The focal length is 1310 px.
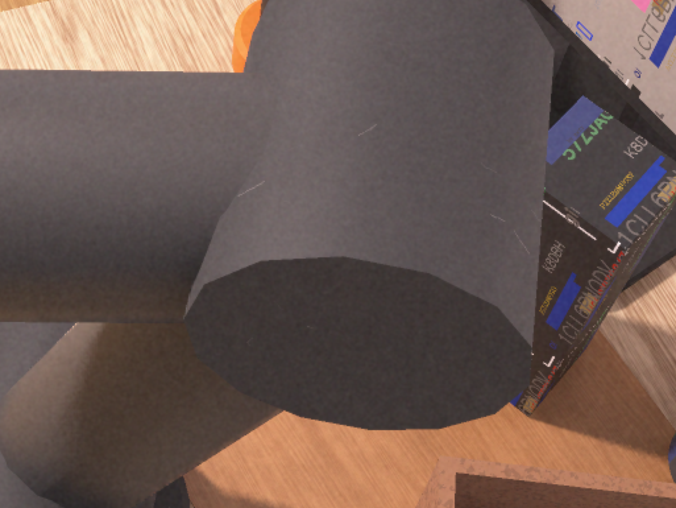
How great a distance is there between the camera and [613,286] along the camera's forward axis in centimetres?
67.5

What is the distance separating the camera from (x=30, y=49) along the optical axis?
867 millimetres

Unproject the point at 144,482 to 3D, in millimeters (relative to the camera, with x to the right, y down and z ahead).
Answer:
(-76, 90, 520)

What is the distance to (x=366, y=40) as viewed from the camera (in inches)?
14.41

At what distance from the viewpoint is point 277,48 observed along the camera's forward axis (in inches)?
15.12

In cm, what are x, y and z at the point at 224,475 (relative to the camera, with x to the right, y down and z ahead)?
(-6.3, 12.2, 72.7)

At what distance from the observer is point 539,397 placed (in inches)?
29.32

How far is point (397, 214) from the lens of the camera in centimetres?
33.5

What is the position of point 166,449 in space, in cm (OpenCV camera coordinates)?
(-6.3, 7.1, 48.2)

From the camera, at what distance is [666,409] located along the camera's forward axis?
30.87 inches

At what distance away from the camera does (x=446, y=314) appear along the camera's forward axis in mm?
343

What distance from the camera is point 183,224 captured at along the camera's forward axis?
36.0 cm
